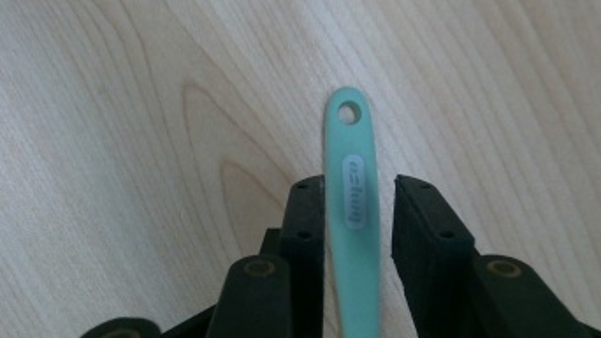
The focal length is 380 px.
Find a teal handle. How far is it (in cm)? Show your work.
Location: (352, 206)
Edges: (331, 241), (378, 241)
Apparent size = 378 - 331 = 47 px
Actual size ≈ 1.7 cm
Depth = focal length · actual size / apparent size = 380 · 1.7 / 47 = 13.7 cm
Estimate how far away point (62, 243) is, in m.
0.126
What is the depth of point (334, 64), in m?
0.131
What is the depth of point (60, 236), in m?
0.126
